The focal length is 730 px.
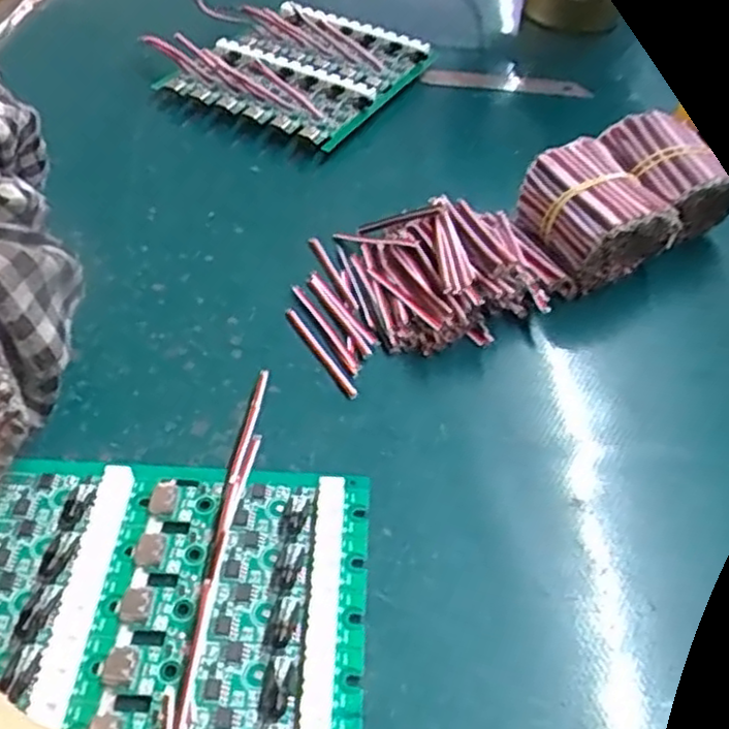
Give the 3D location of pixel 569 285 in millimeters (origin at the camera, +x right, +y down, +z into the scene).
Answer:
(78, -30, 278)

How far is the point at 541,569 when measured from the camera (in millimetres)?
205

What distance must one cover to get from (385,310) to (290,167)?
0.114m

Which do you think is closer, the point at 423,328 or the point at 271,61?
the point at 423,328

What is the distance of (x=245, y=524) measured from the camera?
0.210 metres

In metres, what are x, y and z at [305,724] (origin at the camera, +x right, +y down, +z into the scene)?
(-0.014, 0.084, 0.170)

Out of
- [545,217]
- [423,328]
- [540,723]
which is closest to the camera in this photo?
[540,723]

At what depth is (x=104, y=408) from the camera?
0.242 meters

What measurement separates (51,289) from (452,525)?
134 millimetres

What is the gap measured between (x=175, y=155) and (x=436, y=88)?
0.147 meters

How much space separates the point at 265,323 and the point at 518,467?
0.105 metres

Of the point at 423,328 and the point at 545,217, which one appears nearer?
the point at 423,328

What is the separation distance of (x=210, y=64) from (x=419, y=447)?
249 mm

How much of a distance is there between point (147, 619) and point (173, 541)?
0.074 ft

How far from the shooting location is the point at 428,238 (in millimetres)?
270

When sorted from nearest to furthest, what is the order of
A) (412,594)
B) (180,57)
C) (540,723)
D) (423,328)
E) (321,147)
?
(540,723) → (412,594) → (423,328) → (321,147) → (180,57)

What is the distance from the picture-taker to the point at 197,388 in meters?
0.248

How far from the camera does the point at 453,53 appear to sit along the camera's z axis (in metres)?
0.419

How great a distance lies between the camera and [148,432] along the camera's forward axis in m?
0.236

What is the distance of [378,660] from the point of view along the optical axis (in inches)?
7.41

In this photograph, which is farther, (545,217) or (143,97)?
(143,97)

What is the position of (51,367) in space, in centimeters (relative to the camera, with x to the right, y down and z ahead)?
(-8.8, 0.1, 20.4)

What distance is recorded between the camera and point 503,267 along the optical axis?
0.253 meters
